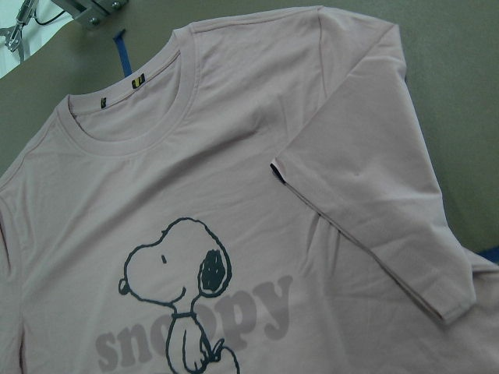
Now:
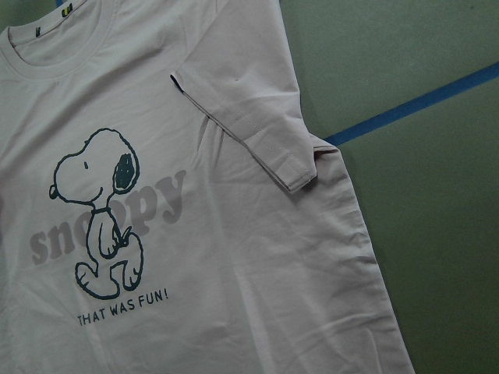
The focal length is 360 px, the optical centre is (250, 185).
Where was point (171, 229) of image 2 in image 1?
[277, 348]
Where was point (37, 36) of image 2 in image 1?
[103, 107]
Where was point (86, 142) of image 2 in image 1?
[163, 232]
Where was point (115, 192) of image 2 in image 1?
[201, 294]
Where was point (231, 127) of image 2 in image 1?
[352, 231]
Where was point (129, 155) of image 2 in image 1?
[217, 252]
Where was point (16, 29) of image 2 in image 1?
[78, 98]
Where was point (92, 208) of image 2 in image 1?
[173, 311]
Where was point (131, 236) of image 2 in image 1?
[224, 351]
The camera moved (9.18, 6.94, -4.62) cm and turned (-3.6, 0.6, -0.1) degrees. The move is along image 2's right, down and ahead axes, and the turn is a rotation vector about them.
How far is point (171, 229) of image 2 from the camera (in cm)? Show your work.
In image 1: (277, 348)
Lens distortion: small
With the camera's turn undone = (277, 348) rotated by (3.6, -0.6, 0.1) degrees = (272, 321)
Disparity in x = 272 - 171 = 101 px
Pixels from centre = 272 - 250 = 22 px
Depth = (focal length * move right - pixels from centre * move ahead) / disparity = (360 * 9.18 - 22 * (-4.62)) / 101 = (3304.8 - (-101.64)) / 101 = 3406.44 / 101 = 33.7 cm
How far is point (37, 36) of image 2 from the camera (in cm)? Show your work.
In image 1: (103, 107)
Lens distortion: small
With the camera's turn undone = (103, 107) rotated by (3.6, -0.6, 0.1) degrees = (96, 82)
Disparity in x = 96 - 37 = 59 px
Pixels from centre = 96 - 250 = -154 px
Depth = (focal length * move right - pixels from centre * move ahead) / disparity = (360 * 9.18 - (-154) * (-4.62)) / 59 = (3304.8 - 711.48) / 59 = 2593.32 / 59 = 44.0 cm
